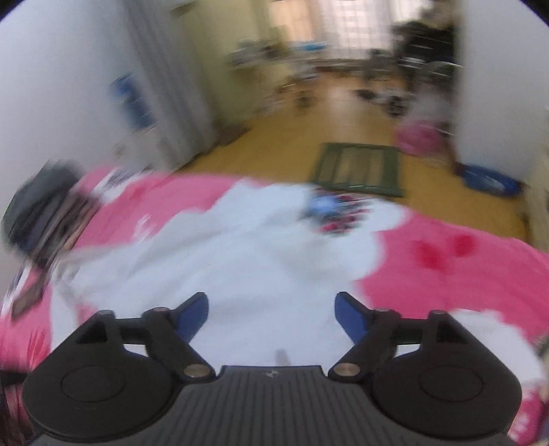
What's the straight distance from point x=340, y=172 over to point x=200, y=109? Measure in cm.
Looks like 116.7 cm.

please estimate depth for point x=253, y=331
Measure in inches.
About 10.7 in.

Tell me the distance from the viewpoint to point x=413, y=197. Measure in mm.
Close to 996 mm.

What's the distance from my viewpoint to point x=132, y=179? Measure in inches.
Looks like 23.6 in.

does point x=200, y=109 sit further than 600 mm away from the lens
yes

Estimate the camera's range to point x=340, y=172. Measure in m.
The depth is 0.758 m.

